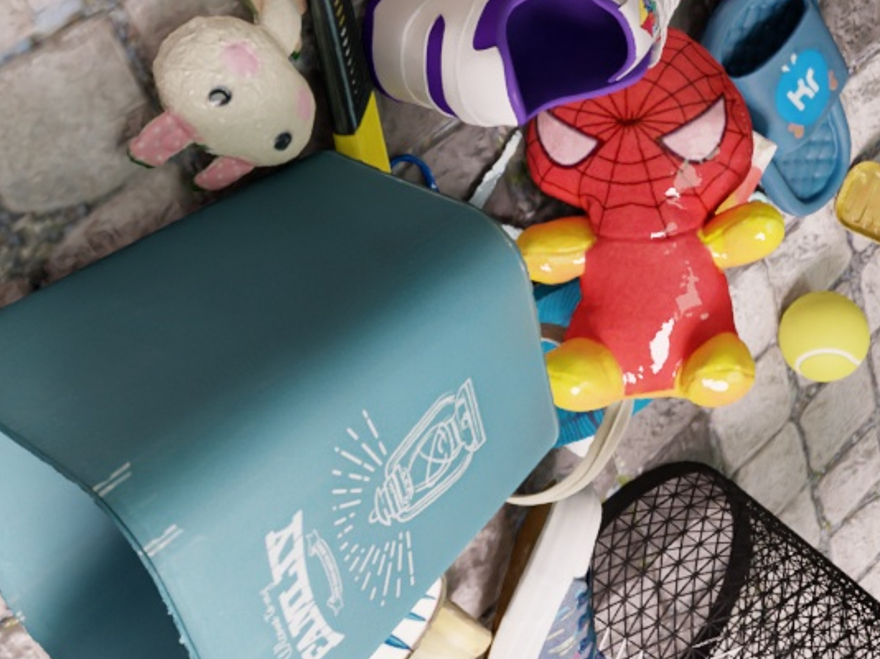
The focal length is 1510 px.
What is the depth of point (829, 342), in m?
1.06
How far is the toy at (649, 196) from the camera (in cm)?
84.0
